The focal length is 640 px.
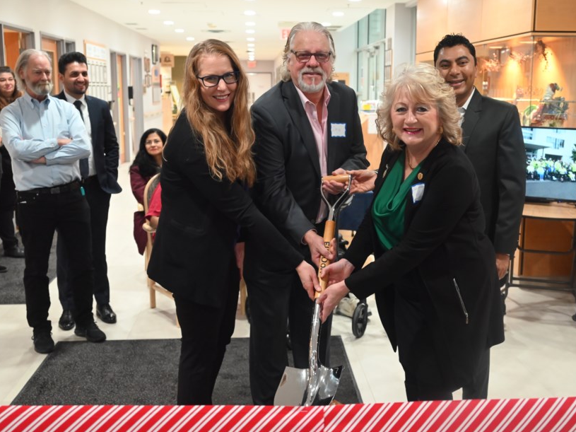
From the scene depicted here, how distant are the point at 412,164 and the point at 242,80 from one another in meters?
0.67

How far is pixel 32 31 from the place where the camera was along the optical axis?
26.6 feet

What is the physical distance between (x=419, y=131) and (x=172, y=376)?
6.96ft

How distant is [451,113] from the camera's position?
71.4 inches

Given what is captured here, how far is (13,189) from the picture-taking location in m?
5.89

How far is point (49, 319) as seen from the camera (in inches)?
165

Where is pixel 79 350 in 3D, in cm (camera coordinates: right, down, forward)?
(-119, 77, 373)

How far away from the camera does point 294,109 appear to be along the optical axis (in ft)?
7.92

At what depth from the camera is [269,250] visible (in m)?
2.37

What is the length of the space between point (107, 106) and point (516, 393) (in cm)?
291

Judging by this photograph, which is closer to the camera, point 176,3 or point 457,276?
point 457,276

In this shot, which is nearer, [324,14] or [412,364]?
[412,364]

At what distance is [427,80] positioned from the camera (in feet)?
5.89

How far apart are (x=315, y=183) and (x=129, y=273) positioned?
10.9ft

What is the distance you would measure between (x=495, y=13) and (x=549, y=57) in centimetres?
81

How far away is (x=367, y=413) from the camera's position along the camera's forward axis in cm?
135

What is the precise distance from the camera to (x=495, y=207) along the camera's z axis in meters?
2.45

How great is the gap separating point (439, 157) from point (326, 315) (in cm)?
61

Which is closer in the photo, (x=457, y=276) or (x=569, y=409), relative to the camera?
(x=569, y=409)

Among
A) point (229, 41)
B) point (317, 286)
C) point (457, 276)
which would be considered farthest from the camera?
point (229, 41)

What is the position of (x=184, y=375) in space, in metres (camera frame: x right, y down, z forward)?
(-0.37, 0.57, 2.32)

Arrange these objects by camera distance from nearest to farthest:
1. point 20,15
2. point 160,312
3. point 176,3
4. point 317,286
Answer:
1. point 317,286
2. point 160,312
3. point 20,15
4. point 176,3

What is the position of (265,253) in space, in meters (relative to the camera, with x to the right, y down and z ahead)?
(-0.08, 0.14, 2.39)
